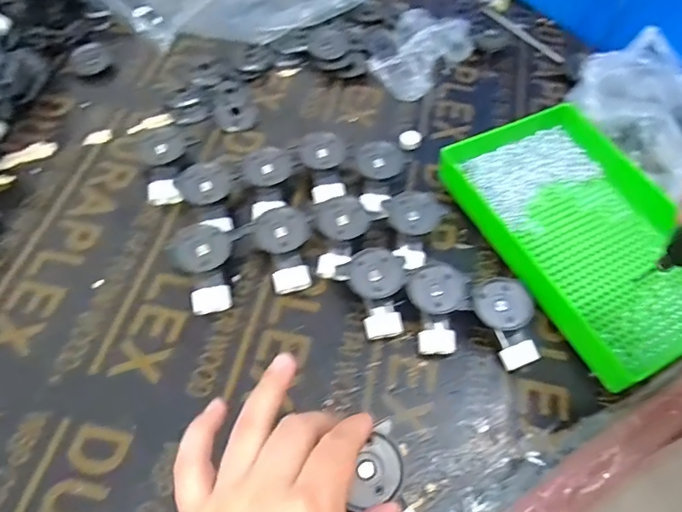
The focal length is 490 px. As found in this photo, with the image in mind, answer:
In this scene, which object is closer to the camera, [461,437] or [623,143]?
[461,437]

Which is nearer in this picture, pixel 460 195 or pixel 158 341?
pixel 158 341

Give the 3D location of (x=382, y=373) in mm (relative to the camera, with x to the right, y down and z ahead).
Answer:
(32, 88, 363)

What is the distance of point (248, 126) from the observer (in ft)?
1.687

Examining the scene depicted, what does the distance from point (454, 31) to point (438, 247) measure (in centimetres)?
29.5

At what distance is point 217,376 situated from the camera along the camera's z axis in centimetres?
36.1

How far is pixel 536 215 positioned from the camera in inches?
16.96

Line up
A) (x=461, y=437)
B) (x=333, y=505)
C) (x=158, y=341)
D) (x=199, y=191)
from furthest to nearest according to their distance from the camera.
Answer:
(x=199, y=191), (x=158, y=341), (x=461, y=437), (x=333, y=505)

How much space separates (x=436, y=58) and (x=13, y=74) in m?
0.415

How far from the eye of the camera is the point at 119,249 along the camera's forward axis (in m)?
0.427

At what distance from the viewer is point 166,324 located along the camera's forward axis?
0.385 meters

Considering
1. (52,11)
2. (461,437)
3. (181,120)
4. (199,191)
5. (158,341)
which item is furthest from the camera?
(52,11)

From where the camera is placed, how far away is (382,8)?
0.609m

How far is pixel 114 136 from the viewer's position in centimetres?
49.9

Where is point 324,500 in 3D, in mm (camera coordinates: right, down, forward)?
(-7, 103, 203)

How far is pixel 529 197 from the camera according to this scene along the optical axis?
17.26 inches

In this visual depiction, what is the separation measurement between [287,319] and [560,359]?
21.6cm

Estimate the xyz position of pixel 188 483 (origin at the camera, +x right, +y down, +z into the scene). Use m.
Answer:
(-0.070, 0.106, 0.229)

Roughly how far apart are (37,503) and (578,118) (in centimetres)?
52.1

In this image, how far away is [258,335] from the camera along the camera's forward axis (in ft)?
1.251

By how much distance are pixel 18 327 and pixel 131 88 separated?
277mm

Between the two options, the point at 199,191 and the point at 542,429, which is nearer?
the point at 542,429

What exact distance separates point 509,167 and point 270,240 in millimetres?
231
